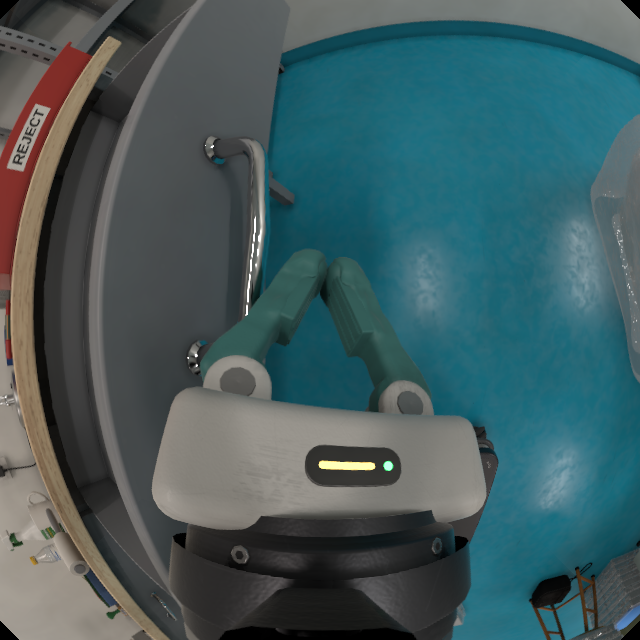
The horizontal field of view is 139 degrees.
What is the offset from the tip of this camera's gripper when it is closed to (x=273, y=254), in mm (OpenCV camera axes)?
(-189, -241, 911)

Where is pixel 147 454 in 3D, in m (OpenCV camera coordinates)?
(-0.085, 0.066, 0.099)

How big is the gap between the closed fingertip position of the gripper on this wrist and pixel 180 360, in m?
0.086

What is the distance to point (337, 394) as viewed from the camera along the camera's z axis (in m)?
0.934

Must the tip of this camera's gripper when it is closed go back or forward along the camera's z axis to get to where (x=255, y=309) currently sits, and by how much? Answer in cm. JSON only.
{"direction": "back", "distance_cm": 3.6}

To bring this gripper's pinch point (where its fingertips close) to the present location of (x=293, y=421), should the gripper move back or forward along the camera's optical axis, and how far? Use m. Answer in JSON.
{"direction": "back", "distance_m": 0.074}

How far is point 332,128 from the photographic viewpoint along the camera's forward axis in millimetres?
917

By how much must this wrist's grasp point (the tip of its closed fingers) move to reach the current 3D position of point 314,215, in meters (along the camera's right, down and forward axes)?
(-0.023, -0.377, 0.836)

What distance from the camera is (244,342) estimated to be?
0.248 feet

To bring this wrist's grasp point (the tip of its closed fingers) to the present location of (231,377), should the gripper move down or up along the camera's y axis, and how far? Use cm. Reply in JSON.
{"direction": "down", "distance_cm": 3.7}

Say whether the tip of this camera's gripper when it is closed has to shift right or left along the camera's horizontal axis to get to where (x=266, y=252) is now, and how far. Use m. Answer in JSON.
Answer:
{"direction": "left", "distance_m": 0.026}

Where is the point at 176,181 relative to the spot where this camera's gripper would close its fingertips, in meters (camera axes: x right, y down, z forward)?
(-0.078, -0.051, -0.008)

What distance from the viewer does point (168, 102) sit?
3.68 inches

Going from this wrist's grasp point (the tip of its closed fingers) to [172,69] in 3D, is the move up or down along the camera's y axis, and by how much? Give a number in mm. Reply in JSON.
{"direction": "up", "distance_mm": 124}

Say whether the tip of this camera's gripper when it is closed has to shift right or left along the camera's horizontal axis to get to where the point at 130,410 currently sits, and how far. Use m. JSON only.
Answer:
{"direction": "left", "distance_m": 0.088}

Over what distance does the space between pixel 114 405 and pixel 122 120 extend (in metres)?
0.633

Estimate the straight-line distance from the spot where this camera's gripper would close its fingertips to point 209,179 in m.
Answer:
0.093

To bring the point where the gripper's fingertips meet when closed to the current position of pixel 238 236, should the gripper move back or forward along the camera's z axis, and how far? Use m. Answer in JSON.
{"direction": "forward", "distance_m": 0.043}

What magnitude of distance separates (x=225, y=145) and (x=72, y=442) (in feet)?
1.852

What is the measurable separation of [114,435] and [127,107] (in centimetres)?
61.4
